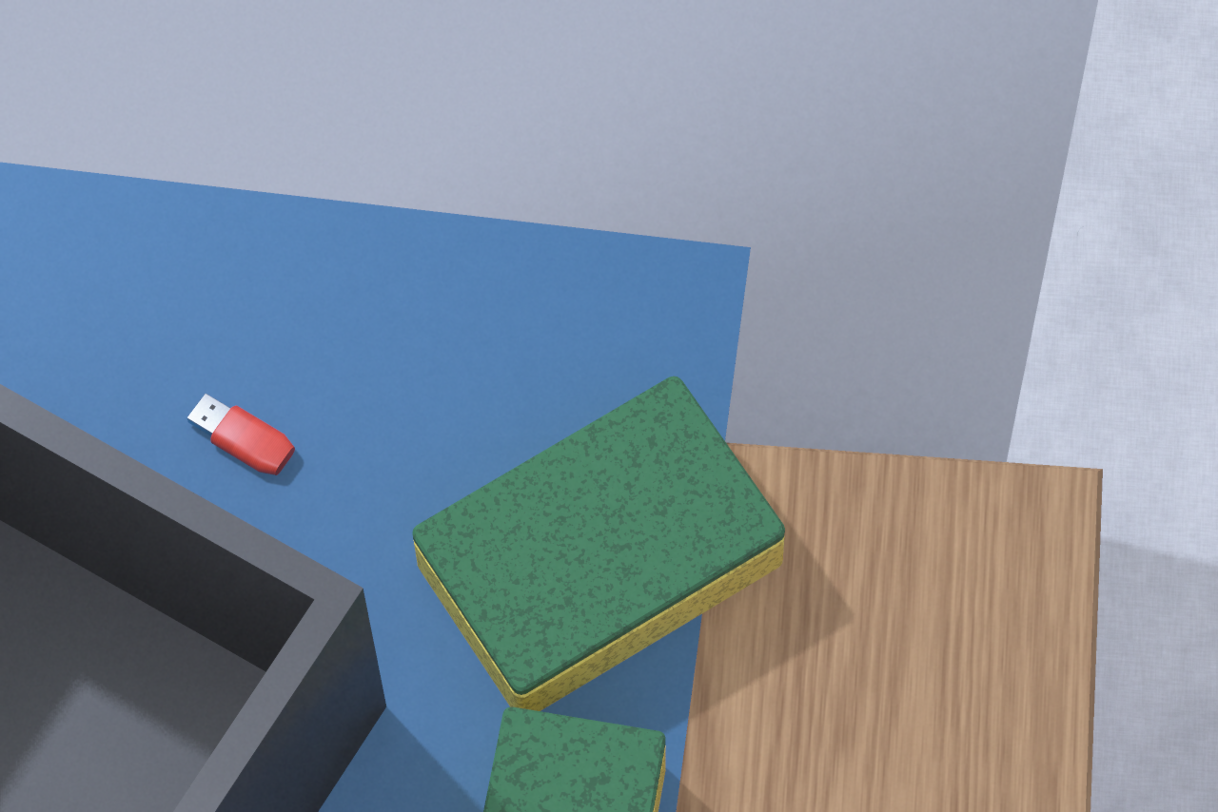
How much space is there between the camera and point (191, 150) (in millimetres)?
2037

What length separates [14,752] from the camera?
1433 mm

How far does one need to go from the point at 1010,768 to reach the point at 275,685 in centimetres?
27.8

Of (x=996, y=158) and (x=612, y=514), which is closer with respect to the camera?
(x=612, y=514)

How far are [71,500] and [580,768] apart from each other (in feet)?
0.655

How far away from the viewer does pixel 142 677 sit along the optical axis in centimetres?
144.4

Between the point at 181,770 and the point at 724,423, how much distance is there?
23.7 centimetres

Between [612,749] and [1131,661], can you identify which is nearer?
[612,749]

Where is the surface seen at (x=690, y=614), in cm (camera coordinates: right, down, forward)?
(2.9, 7.5, 144.5)

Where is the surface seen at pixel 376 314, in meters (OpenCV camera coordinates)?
(-0.087, -0.034, 1.503)

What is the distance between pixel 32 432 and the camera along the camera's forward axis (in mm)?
1355

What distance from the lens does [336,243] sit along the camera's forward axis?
151.5 cm

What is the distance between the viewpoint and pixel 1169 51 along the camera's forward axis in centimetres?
257.0

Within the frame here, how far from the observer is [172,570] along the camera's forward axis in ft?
4.581

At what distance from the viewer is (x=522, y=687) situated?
55.45 inches

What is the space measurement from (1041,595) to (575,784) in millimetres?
191

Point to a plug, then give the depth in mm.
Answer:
(243, 435), 1475 mm

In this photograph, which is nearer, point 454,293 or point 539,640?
point 539,640
